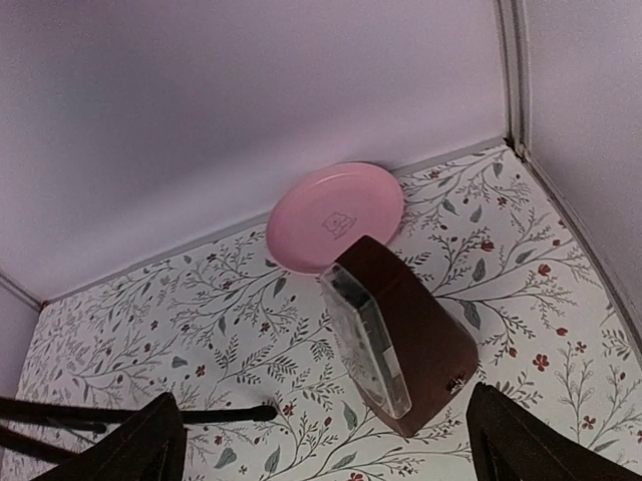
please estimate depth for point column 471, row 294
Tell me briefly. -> Depth: 34 centimetres.
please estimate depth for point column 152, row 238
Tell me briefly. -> Depth: 60 centimetres.
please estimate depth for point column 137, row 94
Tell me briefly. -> Depth: 41 centimetres.
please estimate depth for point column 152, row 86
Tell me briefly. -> Depth: 40 centimetres.
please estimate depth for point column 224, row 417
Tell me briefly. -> Depth: 29 centimetres.
